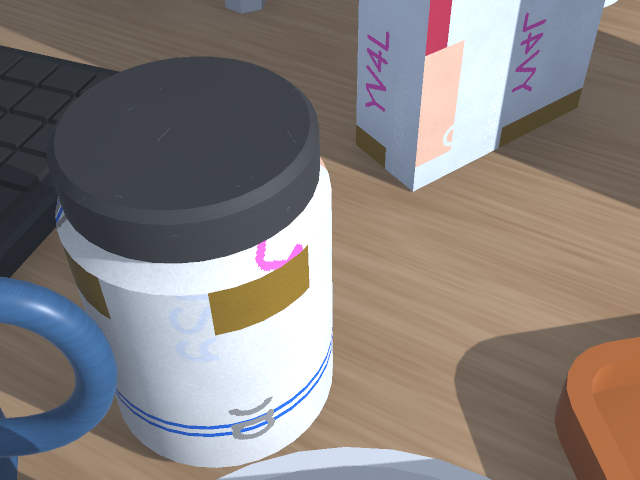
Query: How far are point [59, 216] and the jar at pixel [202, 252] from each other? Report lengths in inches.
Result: 1.7
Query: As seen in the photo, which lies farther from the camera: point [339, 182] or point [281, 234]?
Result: point [339, 182]
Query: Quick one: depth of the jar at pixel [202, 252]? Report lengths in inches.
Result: 6.3
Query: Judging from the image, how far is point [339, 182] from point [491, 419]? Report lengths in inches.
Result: 4.6
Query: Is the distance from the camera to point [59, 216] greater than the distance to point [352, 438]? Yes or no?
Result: no
